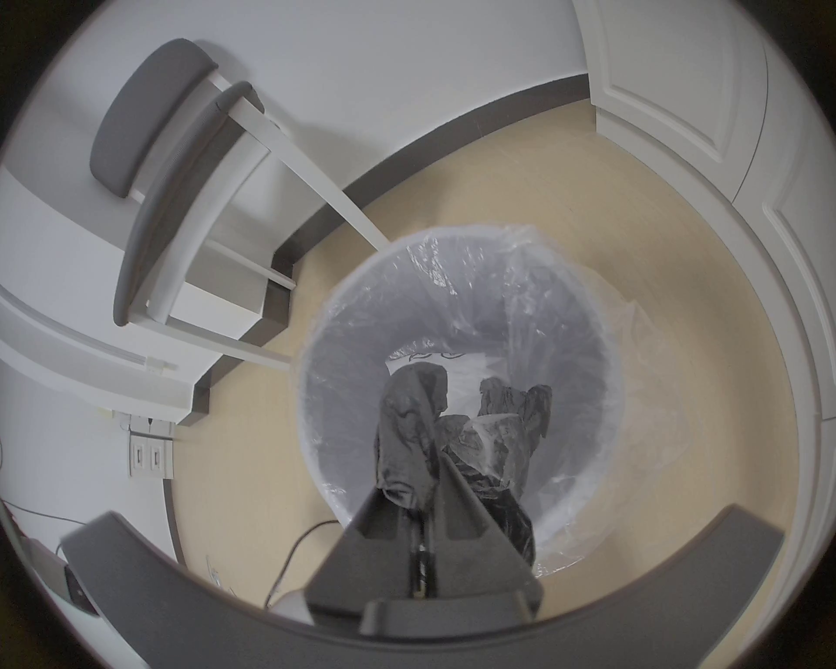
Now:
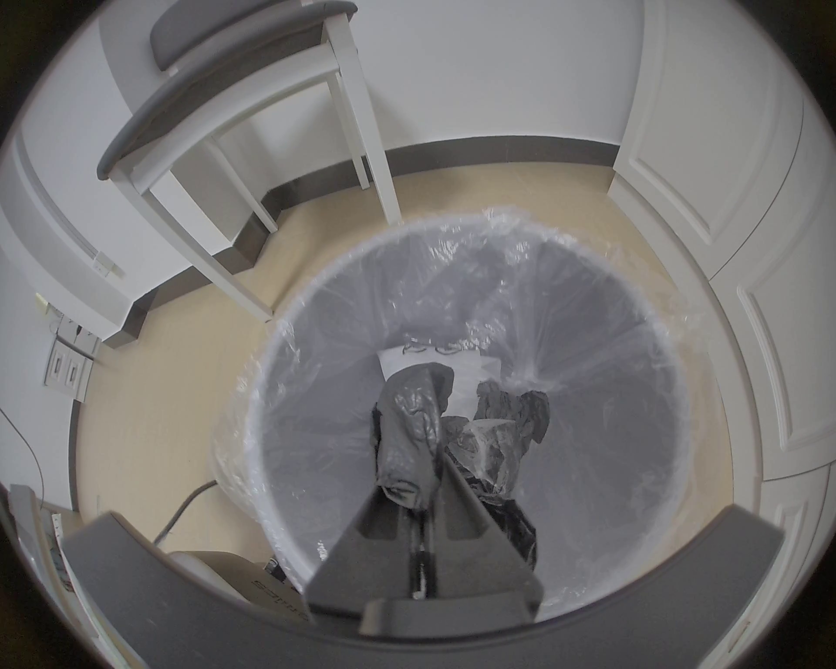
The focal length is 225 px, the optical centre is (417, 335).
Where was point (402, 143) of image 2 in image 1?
[375, 162]
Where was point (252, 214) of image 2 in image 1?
[268, 281]
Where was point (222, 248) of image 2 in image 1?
[253, 323]
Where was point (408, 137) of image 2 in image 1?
[378, 153]
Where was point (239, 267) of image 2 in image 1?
[273, 332]
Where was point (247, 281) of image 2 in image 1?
[281, 342]
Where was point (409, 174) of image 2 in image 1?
[393, 189]
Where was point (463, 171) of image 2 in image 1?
[443, 164]
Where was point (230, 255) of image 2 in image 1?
[262, 325]
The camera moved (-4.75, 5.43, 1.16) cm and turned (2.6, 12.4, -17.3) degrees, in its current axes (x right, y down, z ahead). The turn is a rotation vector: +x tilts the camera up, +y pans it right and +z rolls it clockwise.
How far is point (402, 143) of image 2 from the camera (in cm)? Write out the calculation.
Same point in image 1: (375, 162)
Lens distortion: too large to triangulate
Depth ≈ 54.7 cm
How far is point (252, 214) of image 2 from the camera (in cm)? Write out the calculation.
Same point in image 1: (268, 281)
Lens distortion: too large to triangulate
Depth ≈ 53.6 cm
